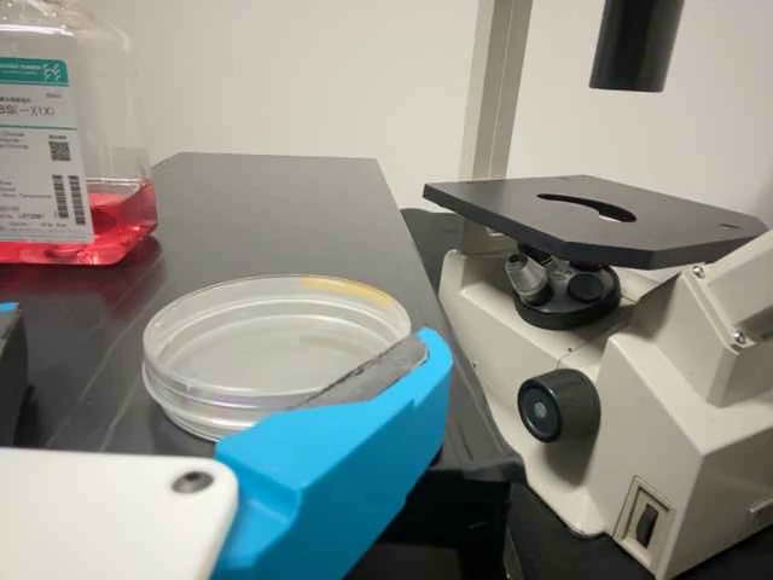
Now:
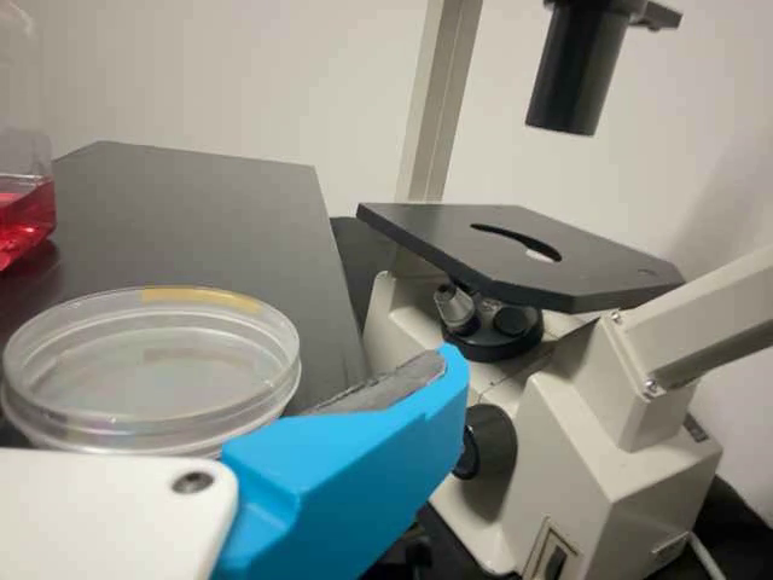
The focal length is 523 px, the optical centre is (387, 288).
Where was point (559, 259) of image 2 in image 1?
[634, 219]
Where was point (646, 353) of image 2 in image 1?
[732, 304]
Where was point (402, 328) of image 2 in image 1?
[475, 303]
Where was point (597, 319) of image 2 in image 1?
[678, 275]
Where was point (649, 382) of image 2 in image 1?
[736, 334]
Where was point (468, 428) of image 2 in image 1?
[548, 392]
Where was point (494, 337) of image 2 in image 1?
[569, 304]
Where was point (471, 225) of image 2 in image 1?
[538, 195]
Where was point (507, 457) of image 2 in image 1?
[591, 419]
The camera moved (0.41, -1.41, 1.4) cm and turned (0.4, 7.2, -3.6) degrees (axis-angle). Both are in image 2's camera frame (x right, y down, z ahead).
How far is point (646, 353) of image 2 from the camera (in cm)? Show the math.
Same point in image 1: (732, 304)
Lens distortion: small
Without the rotation = (732, 304) rotated by (-0.4, -7.2, 3.6) degrees = (643, 325)
Shift in y = 325 - 353 = -28 px
Pixels from centre = 325 - 288 = 37 px
Depth = (focal length * move down - pixels from centre * move ahead) / shift = (523 * (-1.41) - 37 * 1.4) / (-28) = (-737.43 - 51.8) / (-28) = -789.23 / (-28) = 28.2 cm
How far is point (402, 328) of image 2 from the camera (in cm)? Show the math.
Same point in image 1: (475, 303)
Lens distortion: small
Without the rotation = (475, 303) rotated by (-0.4, -7.2, 3.6) degrees = (407, 310)
Shift in y = 310 - 328 = -18 px
Pixels from centre = 310 - 288 = 22 px
Depth = (focal length * move down - pixels from centre * move ahead) / shift = (523 * (-1.41) - 22 * 1.4) / (-18) = (-737.43 - 30.8) / (-18) = -768.23 / (-18) = 42.7 cm
